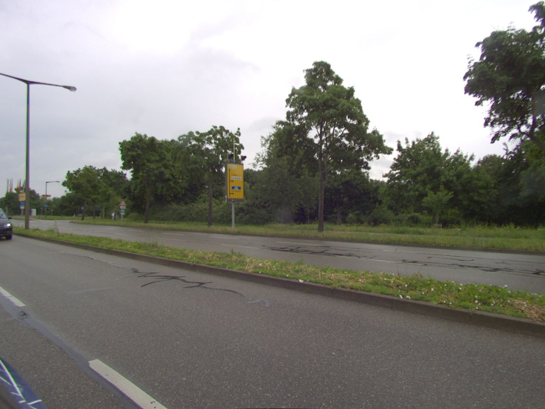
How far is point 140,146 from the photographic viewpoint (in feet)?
121

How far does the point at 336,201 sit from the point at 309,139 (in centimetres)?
2565

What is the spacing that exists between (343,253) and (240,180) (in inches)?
669

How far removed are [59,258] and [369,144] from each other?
16.8 m

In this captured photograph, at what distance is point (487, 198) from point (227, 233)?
28.8 m

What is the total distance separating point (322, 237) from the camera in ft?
67.0

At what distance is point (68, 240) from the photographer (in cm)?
1485

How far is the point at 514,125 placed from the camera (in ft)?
51.7

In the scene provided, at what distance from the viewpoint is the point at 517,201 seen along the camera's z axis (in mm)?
34596

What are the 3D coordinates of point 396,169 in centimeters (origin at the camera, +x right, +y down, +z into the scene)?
(1478, -399, 4015)

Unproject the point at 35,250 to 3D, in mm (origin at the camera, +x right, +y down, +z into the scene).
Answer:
(-9085, 1718, 13187)

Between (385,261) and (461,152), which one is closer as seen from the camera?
(385,261)

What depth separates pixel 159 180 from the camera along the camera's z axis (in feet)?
128

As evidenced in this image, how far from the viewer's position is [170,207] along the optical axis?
158ft

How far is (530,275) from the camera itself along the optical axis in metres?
7.58

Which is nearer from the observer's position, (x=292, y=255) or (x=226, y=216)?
(x=292, y=255)

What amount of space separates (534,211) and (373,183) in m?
17.7

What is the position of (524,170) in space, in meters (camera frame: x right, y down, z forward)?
(27.35, -3.63, 36.55)

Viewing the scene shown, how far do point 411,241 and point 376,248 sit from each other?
10.5 ft

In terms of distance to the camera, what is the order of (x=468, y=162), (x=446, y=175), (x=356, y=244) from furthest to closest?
1. (x=468, y=162)
2. (x=446, y=175)
3. (x=356, y=244)

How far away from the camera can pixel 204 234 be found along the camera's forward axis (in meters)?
28.2

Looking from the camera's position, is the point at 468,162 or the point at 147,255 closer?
the point at 147,255

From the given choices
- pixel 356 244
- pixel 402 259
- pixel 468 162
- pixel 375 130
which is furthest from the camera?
pixel 468 162
